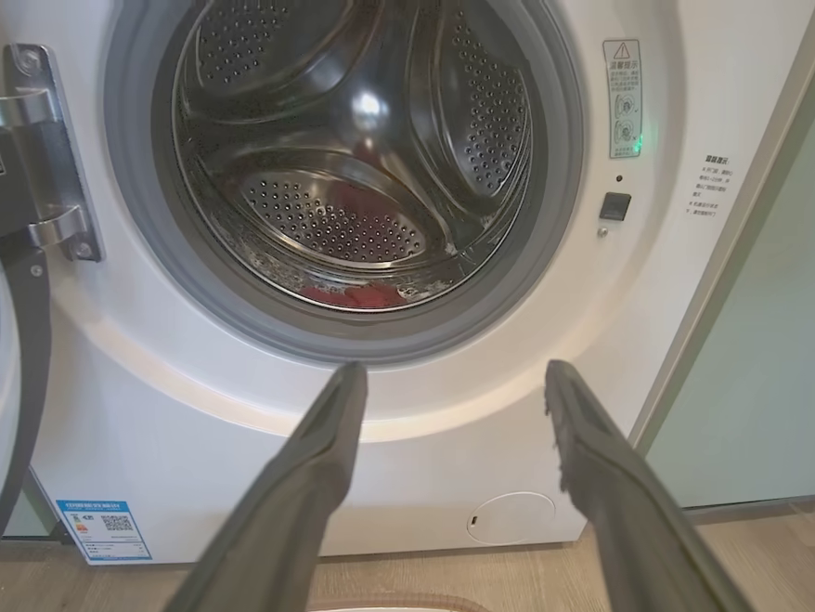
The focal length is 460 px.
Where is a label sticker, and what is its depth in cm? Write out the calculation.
Position in the image: (622, 49)
Edge pixels: (621, 40), (628, 157)
Apparent size = sqrt((628 - 621)^2 + (157 - 40)^2) = 117 px
True size: about 8.0 cm
Depth = focal length * true size / apparent size = 460 * 8.0 / 117 = 31.5 cm
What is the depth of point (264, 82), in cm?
29.1
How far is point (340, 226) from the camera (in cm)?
35.5
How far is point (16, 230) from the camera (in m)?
0.266
